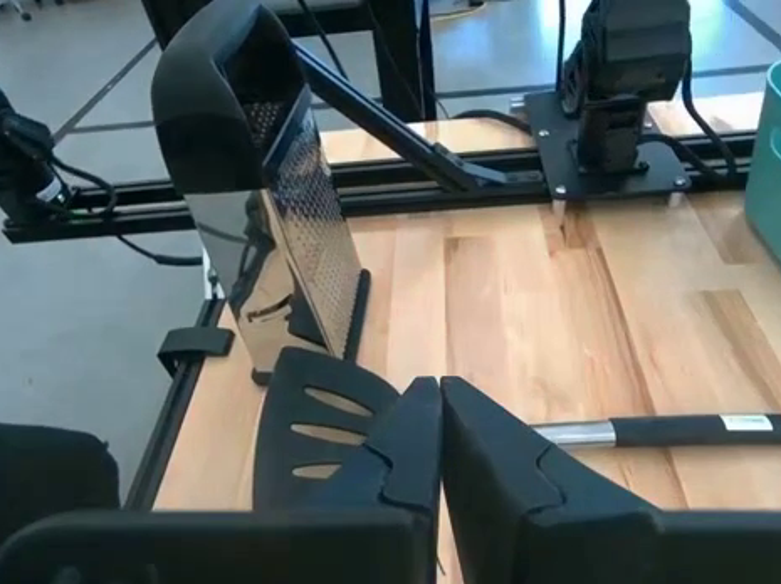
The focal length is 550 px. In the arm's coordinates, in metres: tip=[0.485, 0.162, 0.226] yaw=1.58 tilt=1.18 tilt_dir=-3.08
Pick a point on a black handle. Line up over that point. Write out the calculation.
Black handle: pixel (753, 428)
Where the gripper would land: below the image
Gap right in the image ~ 0.180 m
Gap up in the image ~ 0.118 m
Image right, in the arm's axes = (cos(yaw), sin(yaw)) = (cos(1.58), sin(1.58)) = (-0.009, 1.000)
Image up, in the arm's axes = (-sin(yaw), cos(yaw)) = (-1.000, -0.009)
Move = gap right * image right + gap up * image up = 0.180 * (-0.009, 1.000) + 0.118 * (-1.000, -0.009) = (-0.120, 0.179) m
Goal = tip + move = (0.485, 0.162) + (-0.120, 0.179) = (0.365, 0.341) m
Distance to move = sqrt((-0.120)**2 + 0.179**2) = 0.216 m
Lined up to begin with (within 0.02 m)? 0.216 >= 0.02, so no
